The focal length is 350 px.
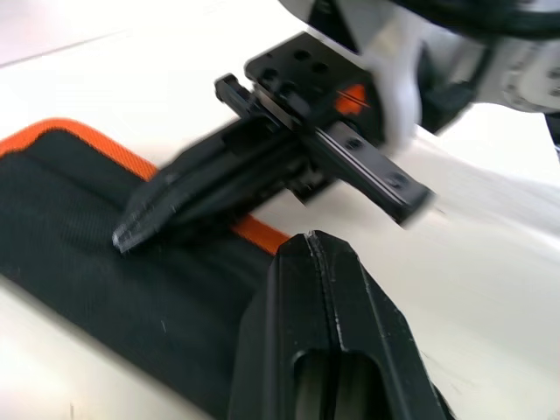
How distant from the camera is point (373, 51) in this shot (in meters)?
0.12

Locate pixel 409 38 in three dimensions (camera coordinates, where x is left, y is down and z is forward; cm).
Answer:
(-4.4, -5.8, 11.7)

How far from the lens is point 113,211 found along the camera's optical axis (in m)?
0.12

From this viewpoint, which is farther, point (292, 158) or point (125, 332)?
point (292, 158)

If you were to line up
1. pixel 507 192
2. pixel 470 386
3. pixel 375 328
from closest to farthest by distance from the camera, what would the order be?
pixel 375 328 → pixel 470 386 → pixel 507 192

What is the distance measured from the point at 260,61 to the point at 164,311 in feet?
0.32

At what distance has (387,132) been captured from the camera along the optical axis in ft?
0.45

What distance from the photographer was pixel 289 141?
0.13 m

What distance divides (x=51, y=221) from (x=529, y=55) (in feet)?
0.64

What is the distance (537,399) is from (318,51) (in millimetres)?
156

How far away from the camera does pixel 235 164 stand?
129 millimetres

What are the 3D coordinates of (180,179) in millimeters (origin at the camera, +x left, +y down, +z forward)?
(36, -10, 125)

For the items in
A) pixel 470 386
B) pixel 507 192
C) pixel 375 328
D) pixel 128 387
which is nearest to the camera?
pixel 375 328

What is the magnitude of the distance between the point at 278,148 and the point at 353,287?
0.254 feet

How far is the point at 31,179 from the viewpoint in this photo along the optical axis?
123 mm

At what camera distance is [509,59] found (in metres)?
0.14

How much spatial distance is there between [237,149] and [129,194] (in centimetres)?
4.6

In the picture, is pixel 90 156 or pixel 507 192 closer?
pixel 90 156

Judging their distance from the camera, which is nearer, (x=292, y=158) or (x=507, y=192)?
(x=292, y=158)

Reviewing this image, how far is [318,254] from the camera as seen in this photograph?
0.08m

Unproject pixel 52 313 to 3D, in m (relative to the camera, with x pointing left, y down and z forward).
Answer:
(0.070, 0.033, 0.105)

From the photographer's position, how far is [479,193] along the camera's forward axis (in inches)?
8.49
